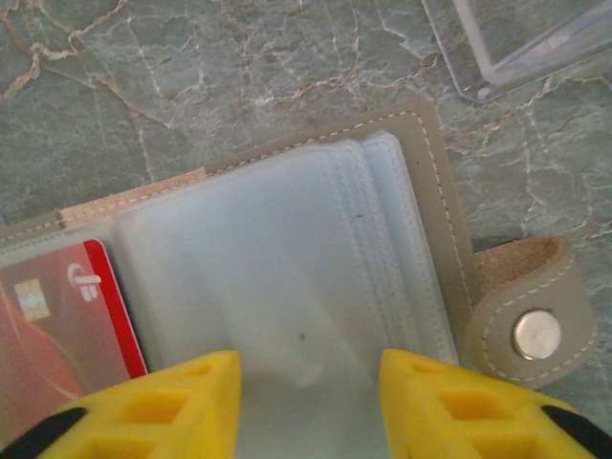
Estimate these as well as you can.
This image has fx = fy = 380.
Prompt: What's the as-the-crow-flies distance from the surface at (60, 27) to the surface at (251, 270) (mm)?
Response: 87 millimeters

Prompt: how far the surface at (544, 161) from the round metal snap @ (536, 334)
Answer in mm.
Response: 45 millimeters

Prompt: What's the camera depth reading for the surface at (103, 412) (mm)?
Response: 64 millimeters

